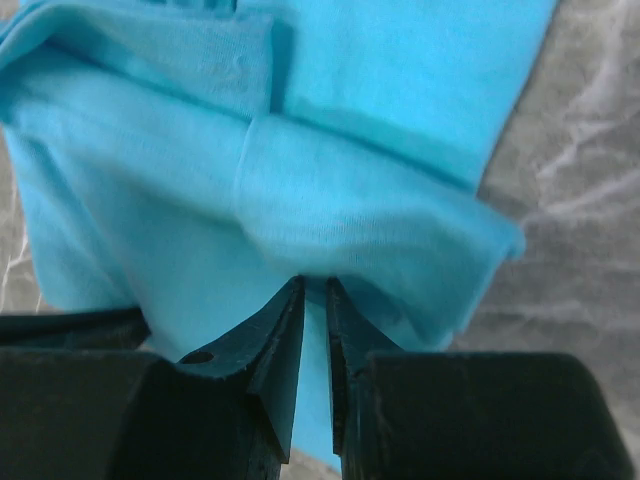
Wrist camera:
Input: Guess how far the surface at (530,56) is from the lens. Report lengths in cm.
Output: It's about 10.4 centimeters away.
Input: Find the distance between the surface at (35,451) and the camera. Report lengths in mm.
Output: It's roughly 29 millimeters from the lens.
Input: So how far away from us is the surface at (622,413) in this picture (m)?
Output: About 0.133 meters from the camera.
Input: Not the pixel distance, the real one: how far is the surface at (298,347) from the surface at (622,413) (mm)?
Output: 113 millimeters
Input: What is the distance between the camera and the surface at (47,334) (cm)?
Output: The depth is 16.4 centimeters.
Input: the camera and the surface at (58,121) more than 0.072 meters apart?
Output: Yes
